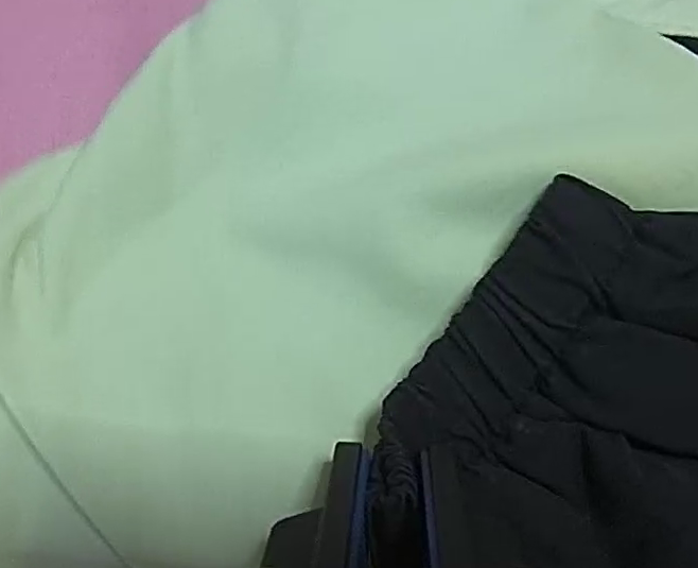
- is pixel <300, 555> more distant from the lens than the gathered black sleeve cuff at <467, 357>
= No
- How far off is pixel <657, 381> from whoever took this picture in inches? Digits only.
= 5.2
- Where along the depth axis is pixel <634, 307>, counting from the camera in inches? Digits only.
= 5.4
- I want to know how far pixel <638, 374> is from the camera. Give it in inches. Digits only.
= 5.2
